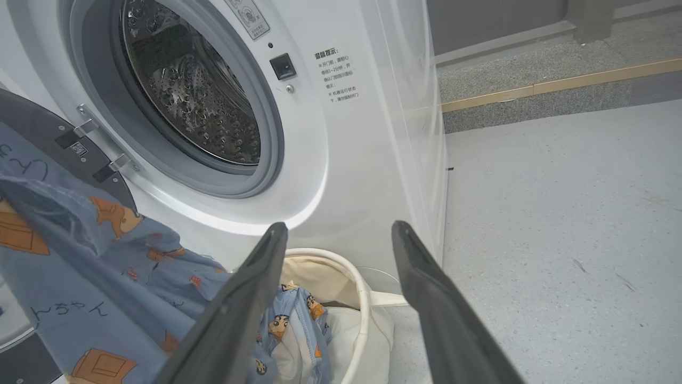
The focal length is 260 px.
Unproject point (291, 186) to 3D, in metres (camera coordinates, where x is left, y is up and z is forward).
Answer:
(0.073, 0.008, 0.406)

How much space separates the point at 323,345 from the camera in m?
0.352

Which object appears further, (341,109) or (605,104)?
(605,104)

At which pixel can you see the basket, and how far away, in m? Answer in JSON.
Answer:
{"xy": [362, 287], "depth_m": 0.349}

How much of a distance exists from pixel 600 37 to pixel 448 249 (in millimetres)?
852

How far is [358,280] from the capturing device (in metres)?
0.362

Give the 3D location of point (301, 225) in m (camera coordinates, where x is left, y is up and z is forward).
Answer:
(0.062, -0.056, 0.434)

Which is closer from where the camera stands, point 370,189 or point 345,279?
point 370,189

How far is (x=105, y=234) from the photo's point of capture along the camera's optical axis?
190 mm

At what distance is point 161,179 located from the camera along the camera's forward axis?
0.511m

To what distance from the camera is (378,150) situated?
282 mm

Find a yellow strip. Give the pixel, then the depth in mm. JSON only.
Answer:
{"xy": [533, 91], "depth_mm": 775}

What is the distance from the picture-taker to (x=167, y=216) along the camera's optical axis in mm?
577

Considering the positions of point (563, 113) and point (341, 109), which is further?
point (563, 113)

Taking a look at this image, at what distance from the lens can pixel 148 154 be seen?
1.515 ft

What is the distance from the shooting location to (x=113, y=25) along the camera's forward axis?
0.367 metres

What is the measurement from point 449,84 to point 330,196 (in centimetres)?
77.1

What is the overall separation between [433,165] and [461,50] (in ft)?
2.253

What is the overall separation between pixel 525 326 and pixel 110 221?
1.929ft
